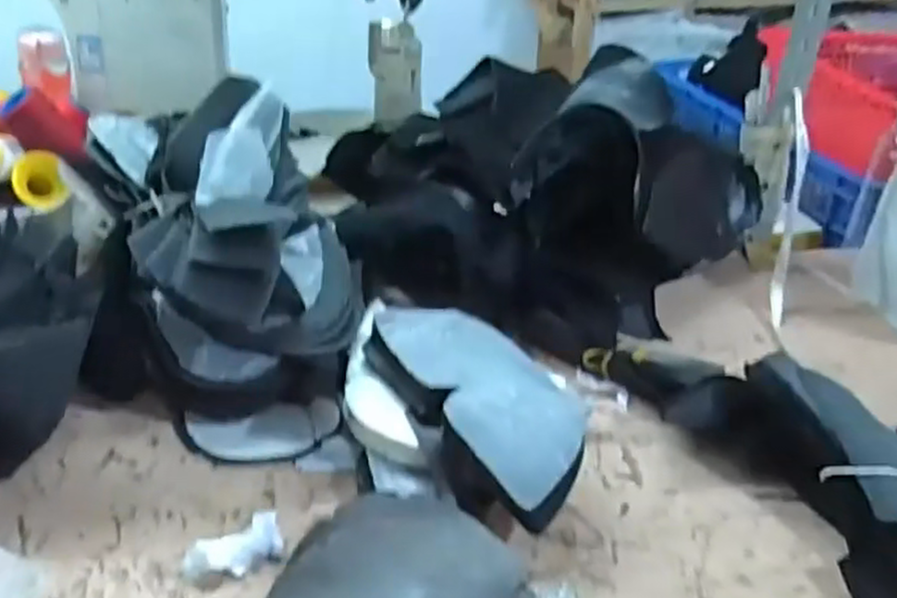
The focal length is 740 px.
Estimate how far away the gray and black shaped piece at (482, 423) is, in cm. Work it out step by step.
Endpoints: (371, 324), (570, 492)
True span ≈ 20.3 cm
Span in the image = √((570 − 371)² + (492 − 324)²) = 260 px
Depth = focal length × true span ÷ span in the image = 740 × 20.3 ÷ 260 = 57.8 cm
